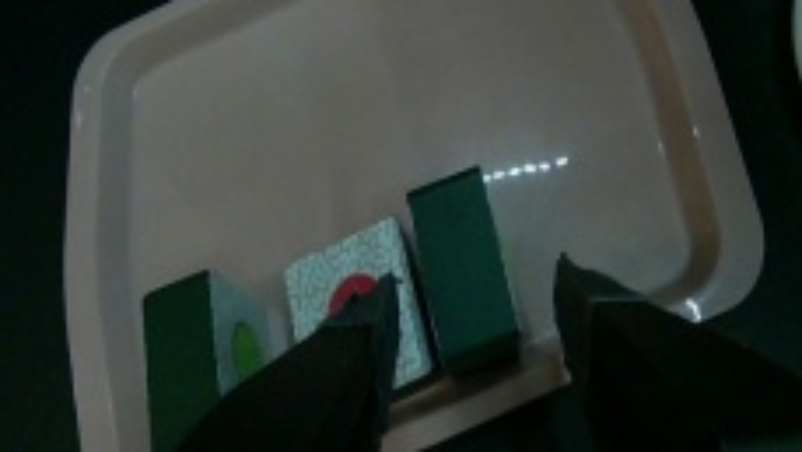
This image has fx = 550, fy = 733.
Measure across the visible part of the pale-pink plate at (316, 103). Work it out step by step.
True size ≈ 23.6 cm
Opposite edges: (68, 318), (705, 45)
Apparent size = sqrt((705 - 68)^2 + (318 - 45)^2) = 693 px
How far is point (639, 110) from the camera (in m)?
0.202
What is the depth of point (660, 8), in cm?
20.3
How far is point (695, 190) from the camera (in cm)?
18.8
